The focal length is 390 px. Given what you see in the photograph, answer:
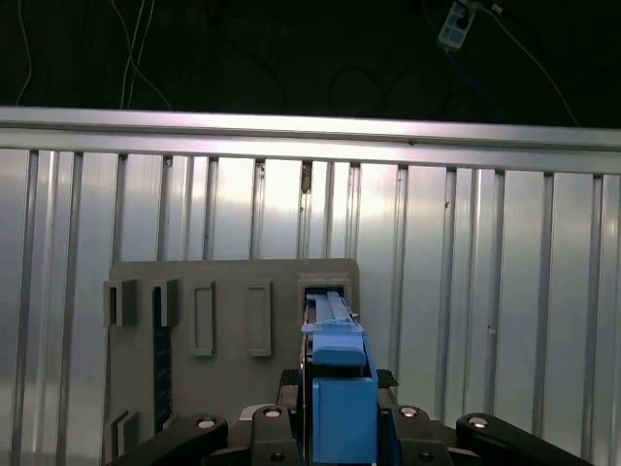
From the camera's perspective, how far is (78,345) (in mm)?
327

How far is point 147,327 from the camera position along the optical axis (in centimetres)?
31.7

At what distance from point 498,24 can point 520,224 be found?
1.098 m

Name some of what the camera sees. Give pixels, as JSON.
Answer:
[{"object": "disk", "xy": [330, 320]}]

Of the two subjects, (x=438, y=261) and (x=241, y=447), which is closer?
(x=241, y=447)

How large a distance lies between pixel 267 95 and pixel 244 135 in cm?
89.8

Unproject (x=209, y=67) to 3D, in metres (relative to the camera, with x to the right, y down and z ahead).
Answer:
(-0.304, -0.522, 1.167)

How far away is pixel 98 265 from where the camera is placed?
32.8cm

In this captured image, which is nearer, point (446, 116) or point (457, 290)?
point (457, 290)

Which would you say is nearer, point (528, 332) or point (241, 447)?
point (241, 447)

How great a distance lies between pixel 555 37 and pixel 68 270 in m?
1.379

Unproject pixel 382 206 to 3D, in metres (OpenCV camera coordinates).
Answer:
(0.061, -0.027, 0.321)

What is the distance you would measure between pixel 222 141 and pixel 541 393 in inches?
13.32

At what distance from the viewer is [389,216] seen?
320mm

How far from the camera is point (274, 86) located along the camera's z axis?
1153 mm

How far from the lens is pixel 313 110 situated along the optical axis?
1.145 meters

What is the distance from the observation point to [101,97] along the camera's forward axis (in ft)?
3.900

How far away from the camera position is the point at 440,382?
1.036 feet
